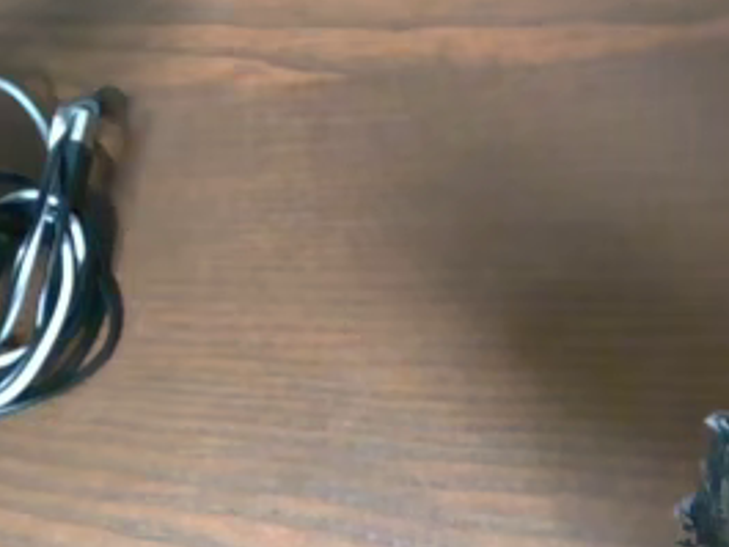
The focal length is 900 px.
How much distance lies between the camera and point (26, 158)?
0.35 metres

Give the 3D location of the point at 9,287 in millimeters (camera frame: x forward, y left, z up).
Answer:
(307, 127, -5)

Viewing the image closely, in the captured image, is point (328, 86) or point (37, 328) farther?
point (328, 86)

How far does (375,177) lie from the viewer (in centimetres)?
31.9

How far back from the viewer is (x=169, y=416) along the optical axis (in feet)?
0.98

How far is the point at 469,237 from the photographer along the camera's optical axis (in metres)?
0.30

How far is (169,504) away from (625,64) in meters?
0.21

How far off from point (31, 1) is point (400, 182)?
7.60 inches

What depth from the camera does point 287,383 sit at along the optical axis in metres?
0.30

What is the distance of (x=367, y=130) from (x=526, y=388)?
0.11 meters

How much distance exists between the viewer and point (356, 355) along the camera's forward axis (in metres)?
0.30

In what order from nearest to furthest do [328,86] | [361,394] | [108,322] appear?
[361,394], [108,322], [328,86]

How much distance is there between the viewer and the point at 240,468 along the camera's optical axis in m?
0.29

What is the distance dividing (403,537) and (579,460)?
0.184ft

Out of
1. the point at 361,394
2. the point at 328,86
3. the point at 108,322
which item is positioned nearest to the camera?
the point at 361,394

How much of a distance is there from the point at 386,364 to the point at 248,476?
57mm

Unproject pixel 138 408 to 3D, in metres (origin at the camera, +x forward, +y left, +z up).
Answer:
(0.302, 0.078, -0.046)

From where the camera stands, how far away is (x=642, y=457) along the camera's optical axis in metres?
0.27

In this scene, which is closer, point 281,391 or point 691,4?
point 281,391

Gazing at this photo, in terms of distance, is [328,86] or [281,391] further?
[328,86]

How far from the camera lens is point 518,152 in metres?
0.31

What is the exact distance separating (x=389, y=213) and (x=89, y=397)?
0.402 ft

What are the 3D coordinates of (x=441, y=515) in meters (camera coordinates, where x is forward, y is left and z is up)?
(0.276, -0.021, -0.071)
